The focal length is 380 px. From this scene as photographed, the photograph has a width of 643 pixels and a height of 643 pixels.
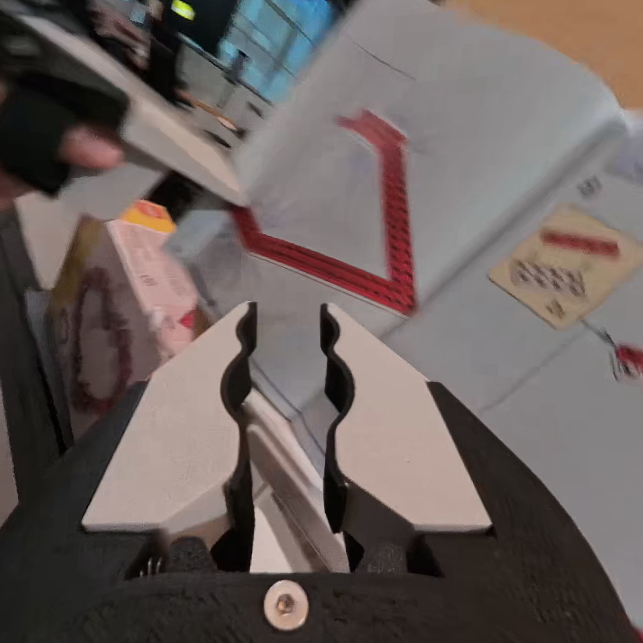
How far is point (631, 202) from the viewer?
0.455 ft

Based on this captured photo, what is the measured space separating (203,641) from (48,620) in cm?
2.3

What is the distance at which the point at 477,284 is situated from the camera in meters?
0.147

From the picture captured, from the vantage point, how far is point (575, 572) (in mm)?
59

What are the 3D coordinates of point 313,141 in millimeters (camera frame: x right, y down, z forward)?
(-6, -82, 179)

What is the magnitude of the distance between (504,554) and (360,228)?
128 millimetres

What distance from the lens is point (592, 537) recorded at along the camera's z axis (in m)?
0.125

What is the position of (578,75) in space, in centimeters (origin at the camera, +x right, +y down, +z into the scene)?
(8.7, -8.5, 14.6)

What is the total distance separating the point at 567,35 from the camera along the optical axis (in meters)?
0.157

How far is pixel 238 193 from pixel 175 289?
0.094 metres

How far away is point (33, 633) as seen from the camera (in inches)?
1.79

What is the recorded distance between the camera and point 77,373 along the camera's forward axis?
273 mm

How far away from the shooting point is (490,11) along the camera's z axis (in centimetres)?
16.7

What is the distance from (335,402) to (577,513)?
0.090 meters

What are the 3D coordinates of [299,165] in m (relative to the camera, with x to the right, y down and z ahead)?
(-0.012, -0.071, 0.179)

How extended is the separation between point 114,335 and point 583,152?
0.825ft

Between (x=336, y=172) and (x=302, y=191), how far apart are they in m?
0.017

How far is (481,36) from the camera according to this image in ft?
0.525
